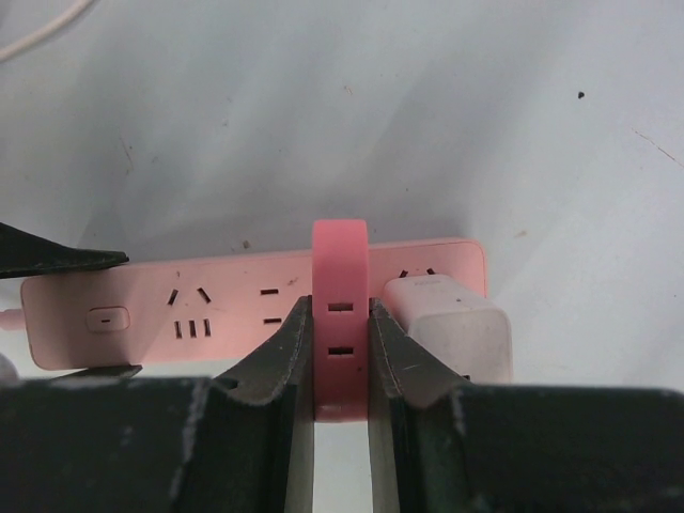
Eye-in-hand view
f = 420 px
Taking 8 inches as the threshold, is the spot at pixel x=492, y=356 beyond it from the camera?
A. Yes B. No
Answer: B.
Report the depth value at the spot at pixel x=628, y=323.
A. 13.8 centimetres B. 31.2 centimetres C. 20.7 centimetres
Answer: C.
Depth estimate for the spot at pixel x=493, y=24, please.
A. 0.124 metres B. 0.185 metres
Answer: B.
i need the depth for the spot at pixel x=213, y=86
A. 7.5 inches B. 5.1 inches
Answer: A.
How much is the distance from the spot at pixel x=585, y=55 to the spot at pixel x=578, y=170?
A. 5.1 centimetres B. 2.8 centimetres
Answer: A.
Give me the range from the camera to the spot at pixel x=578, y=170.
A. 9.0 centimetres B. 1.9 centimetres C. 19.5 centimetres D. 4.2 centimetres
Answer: C.
